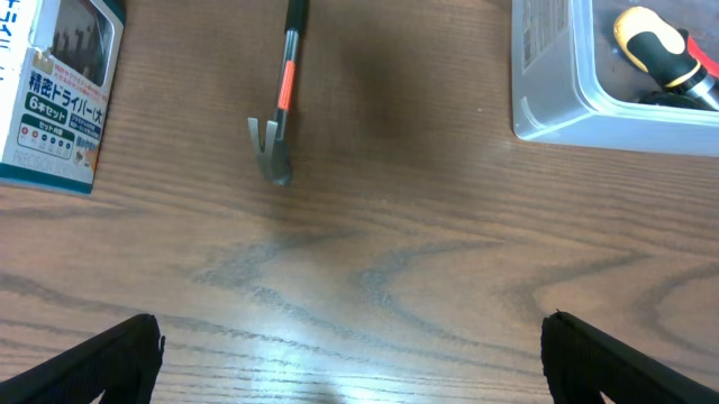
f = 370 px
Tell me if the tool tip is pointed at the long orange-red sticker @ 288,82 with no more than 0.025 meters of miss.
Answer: no
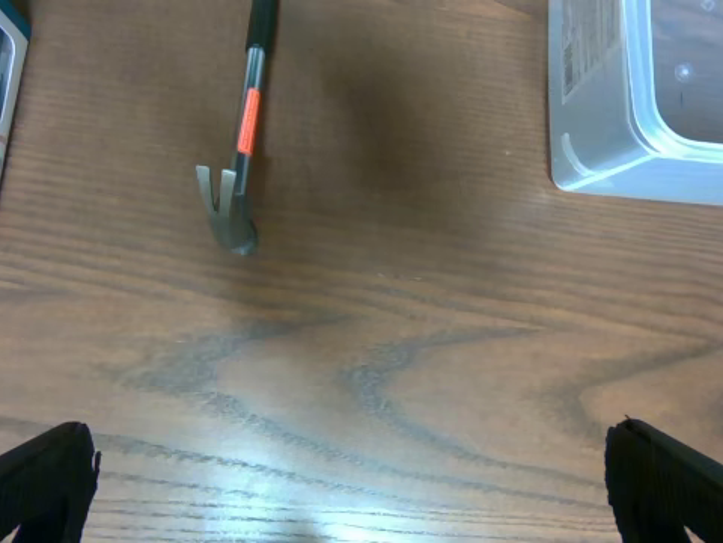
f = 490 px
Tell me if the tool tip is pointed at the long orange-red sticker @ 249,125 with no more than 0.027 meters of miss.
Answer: no
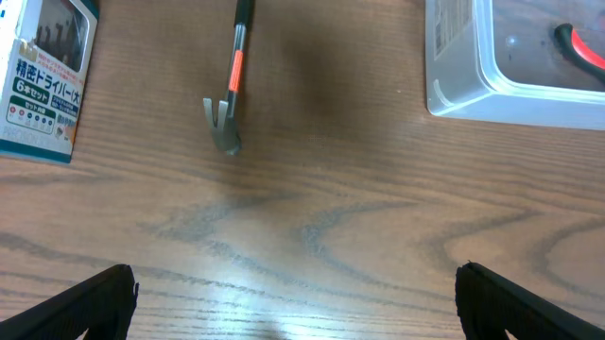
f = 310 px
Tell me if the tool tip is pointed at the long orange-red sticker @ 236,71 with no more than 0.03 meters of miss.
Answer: no
